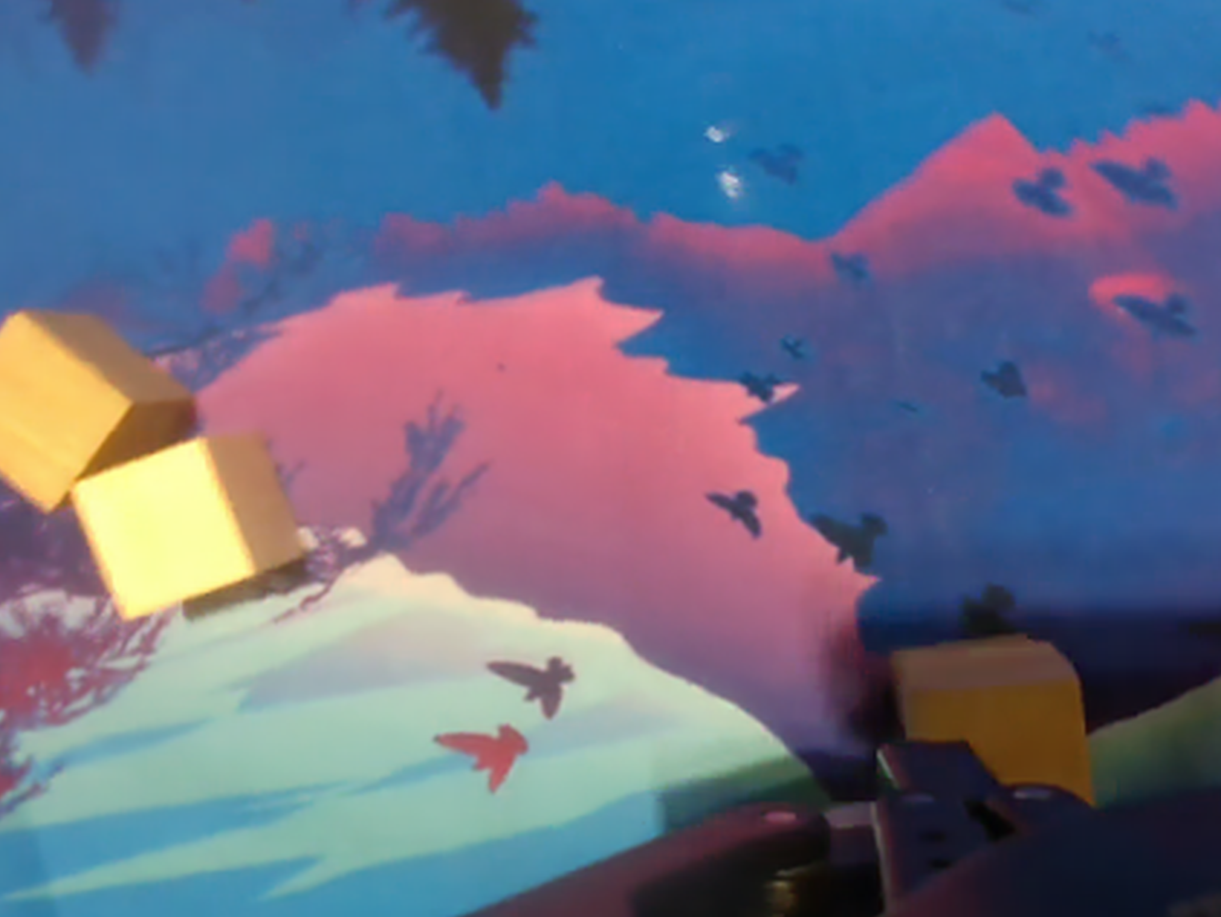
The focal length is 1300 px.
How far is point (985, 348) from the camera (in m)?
0.286
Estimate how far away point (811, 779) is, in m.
0.292
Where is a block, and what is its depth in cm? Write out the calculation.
Pixel: (65, 406)
Edge pixels: (10, 483), (125, 341)
Apparent size = √((125 - 10)² + (483 - 341)²) = 183 px
True size ≈ 3.9 cm
Distance = focal length × true size / apparent size = 1300 × 3.9 / 183 = 27.7 cm
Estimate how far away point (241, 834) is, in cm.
30.6
